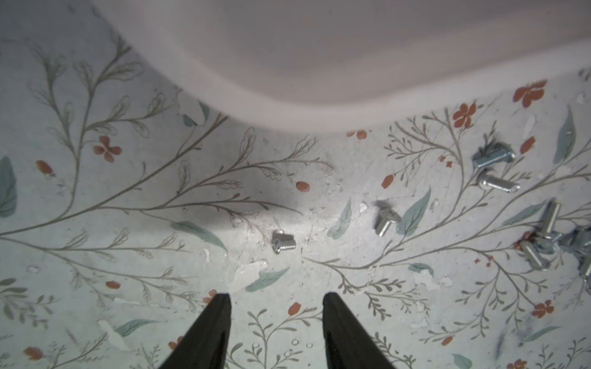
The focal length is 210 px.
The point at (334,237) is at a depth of 13.2 cm.
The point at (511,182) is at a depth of 13.5 cm.
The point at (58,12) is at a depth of 8.3 cm.
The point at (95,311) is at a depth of 12.9 cm.
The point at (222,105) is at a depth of 10.1 cm.
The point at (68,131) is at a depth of 9.6 cm.
